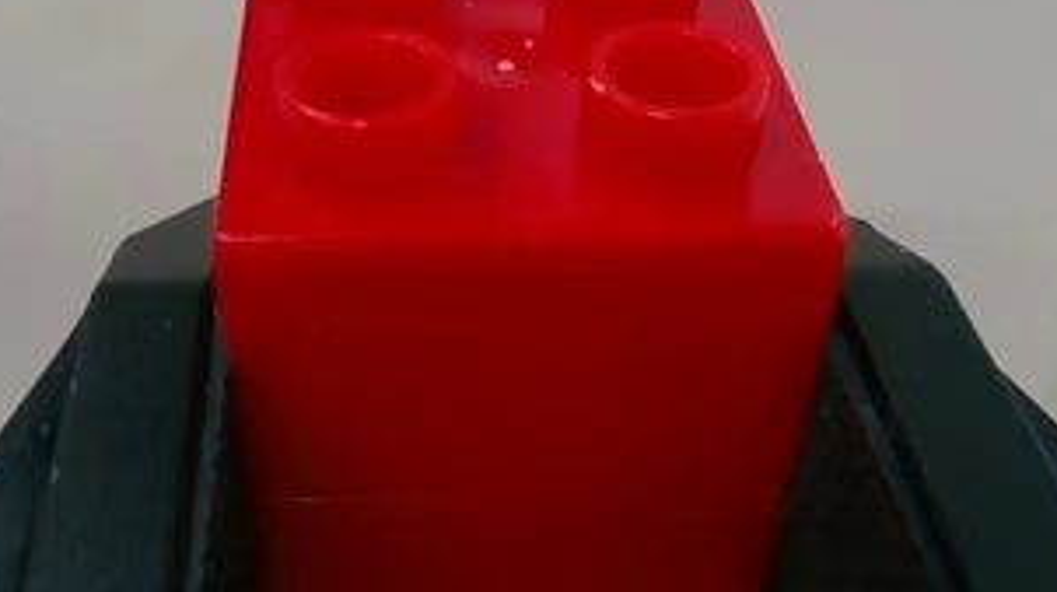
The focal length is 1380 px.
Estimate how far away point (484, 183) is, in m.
0.069
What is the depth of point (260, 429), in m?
0.072
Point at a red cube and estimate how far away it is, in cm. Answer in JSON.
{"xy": [526, 267], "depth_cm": 6.7}
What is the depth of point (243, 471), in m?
0.073
